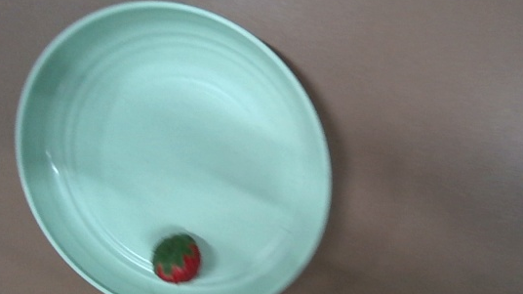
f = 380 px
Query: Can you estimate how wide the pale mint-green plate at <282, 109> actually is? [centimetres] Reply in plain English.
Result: To fit around the pale mint-green plate at <282, 109>, the fingers should spread 19.8 centimetres.
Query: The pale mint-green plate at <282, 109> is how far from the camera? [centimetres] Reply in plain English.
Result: Looking through the camera, the pale mint-green plate at <282, 109> is about 22.4 centimetres away.
